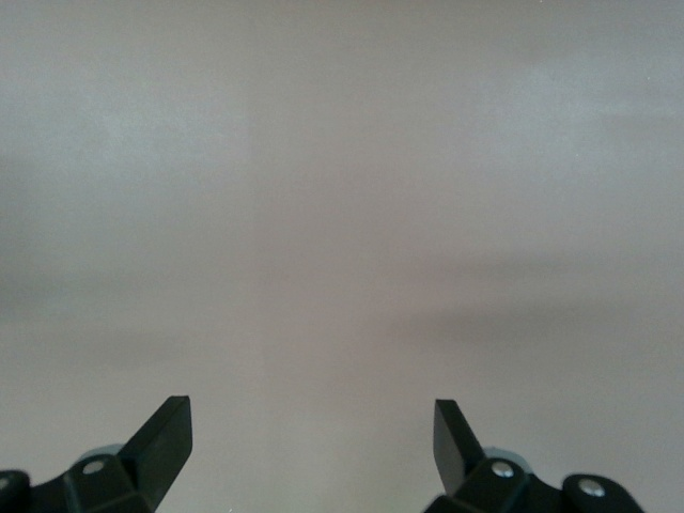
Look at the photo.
> Say the depth of pixel [44, 43].
[A] 0.487 meters
[B] 0.269 meters
[A]
> Say which is more distant from the camera: pixel [344, 387] or pixel [193, 63].
[A] pixel [344, 387]
[B] pixel [193, 63]
[A]
> Distance of pixel [193, 63] relative to pixel [174, 353]?
[A] 0.372 meters
[B] 0.250 meters
[A]
> What's the 3D distance pixel [177, 203] to pixel [447, 364]?
[A] 0.259 meters
[B] 0.419 meters
[B]
> Give me the depth of pixel [128, 276].
[A] 0.951 meters
[B] 0.537 meters
[B]
